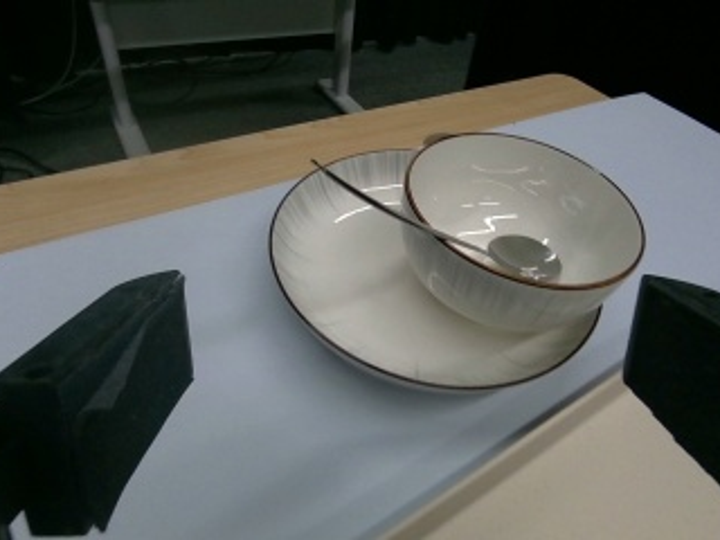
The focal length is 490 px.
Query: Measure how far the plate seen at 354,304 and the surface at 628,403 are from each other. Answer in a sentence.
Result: Measured in 3D, the distance from the plate seen at 354,304 to the surface at 628,403 is 5.8 in.
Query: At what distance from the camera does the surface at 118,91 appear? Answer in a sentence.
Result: The distance between the lens and the surface at 118,91 is 57.4 in.
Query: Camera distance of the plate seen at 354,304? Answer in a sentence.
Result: The camera sees the plate seen at 354,304 at a depth of 10.4 in.
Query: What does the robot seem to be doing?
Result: It seems to be reaching toward the dishes with its gripper open, perhaps to pick something up.
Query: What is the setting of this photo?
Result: It is an indoor space with a table that has a pale, smooth sheet or board on top.
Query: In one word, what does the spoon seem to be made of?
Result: Metal
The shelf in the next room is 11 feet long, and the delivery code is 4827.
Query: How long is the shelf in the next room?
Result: 11 feet
